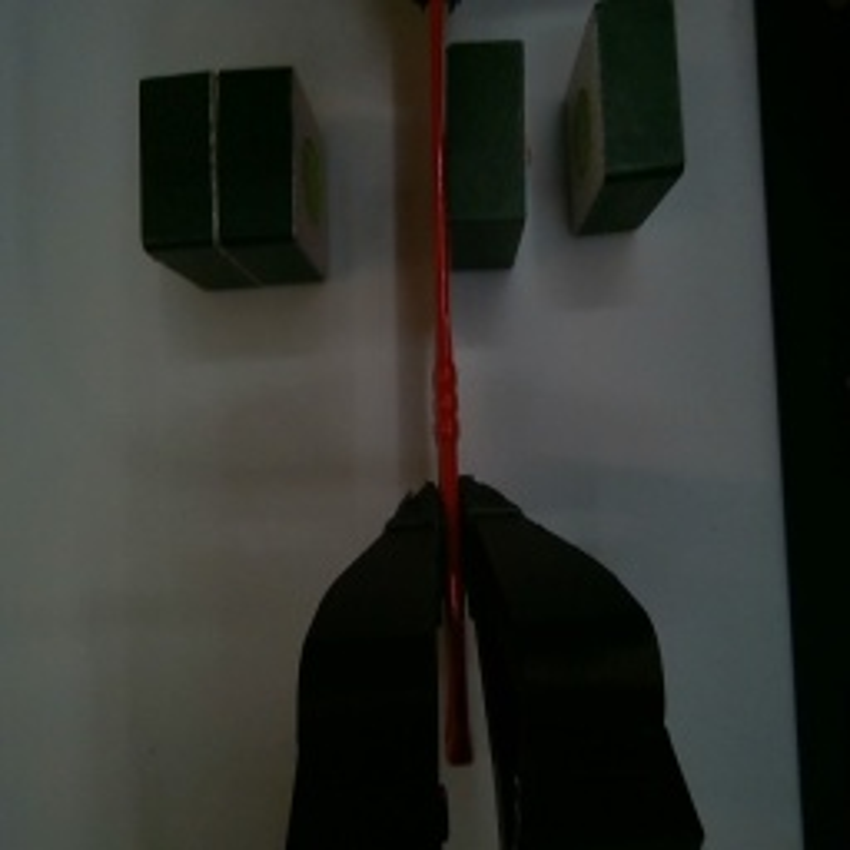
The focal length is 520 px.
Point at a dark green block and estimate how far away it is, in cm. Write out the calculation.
Location: (486, 117)
Edge pixels: (449, 154), (522, 154)
Apparent size = 522 - 449 = 73 px
Real size ≈ 1.6 cm
Distance = focal length · real size / apparent size = 520 · 1.6 / 73 = 11.4 cm
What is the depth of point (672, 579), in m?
0.14
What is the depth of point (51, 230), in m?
0.15
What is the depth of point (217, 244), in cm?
11.6
